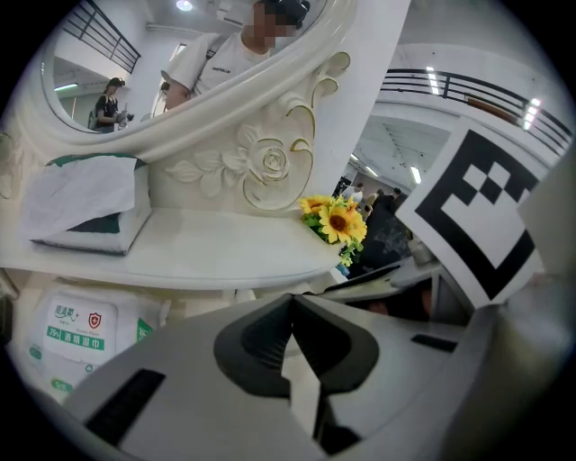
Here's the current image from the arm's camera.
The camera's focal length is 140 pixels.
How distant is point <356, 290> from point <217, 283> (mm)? approx 120 mm
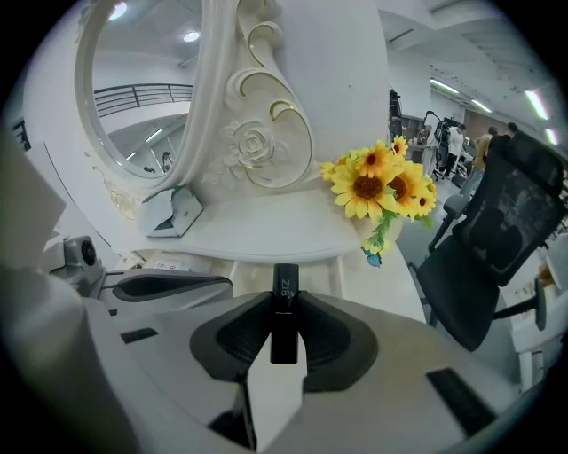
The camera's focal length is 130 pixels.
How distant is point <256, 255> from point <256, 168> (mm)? approx 142 mm
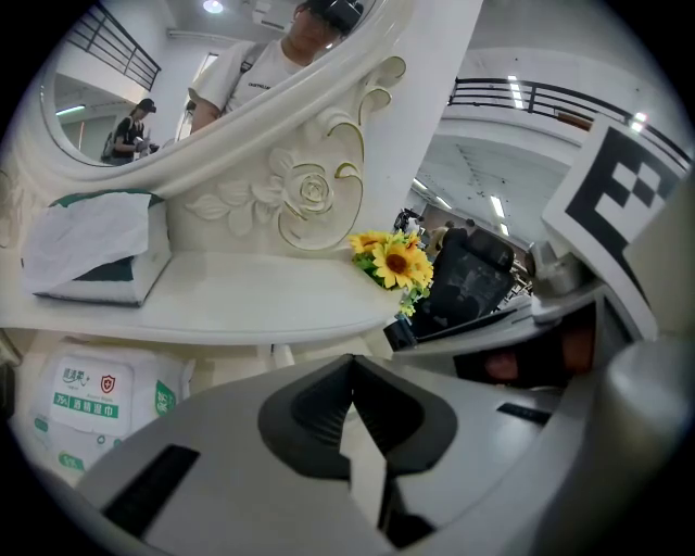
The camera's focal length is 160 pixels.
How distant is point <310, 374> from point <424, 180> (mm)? approx 4842 mm
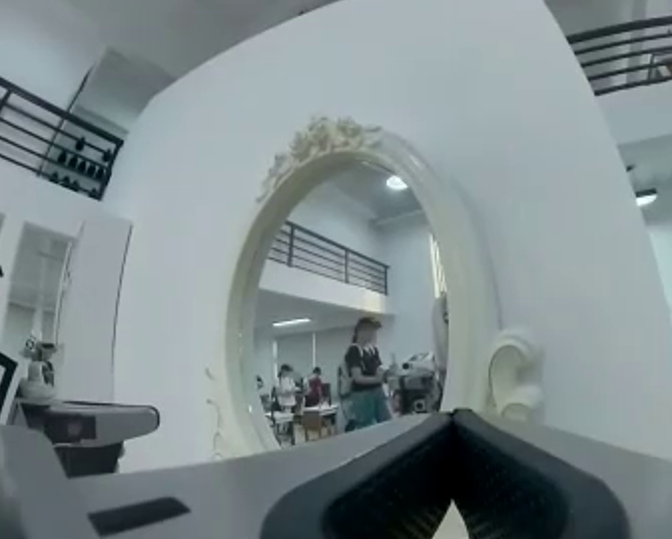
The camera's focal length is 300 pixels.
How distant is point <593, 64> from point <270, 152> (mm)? approx 2639 mm
